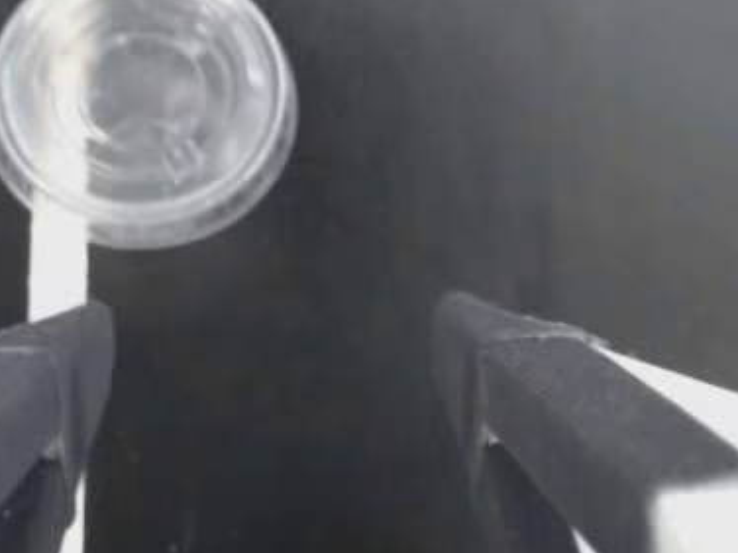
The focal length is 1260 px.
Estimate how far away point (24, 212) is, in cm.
21.0
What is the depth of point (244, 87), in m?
0.209
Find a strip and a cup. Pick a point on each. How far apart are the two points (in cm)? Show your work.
Strip: at (63, 226), depth ≈ 20.9 cm
Cup: at (138, 100), depth ≈ 21.0 cm
Offset in the image plane ≈ 2.4 cm
Depth offset = 21.0 − 20.9 = 0.1 cm
Distance = √(offset in the image plane² + depth offset²) = √(2.4² + 0.1²) = 2.4 cm
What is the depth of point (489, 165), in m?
0.217
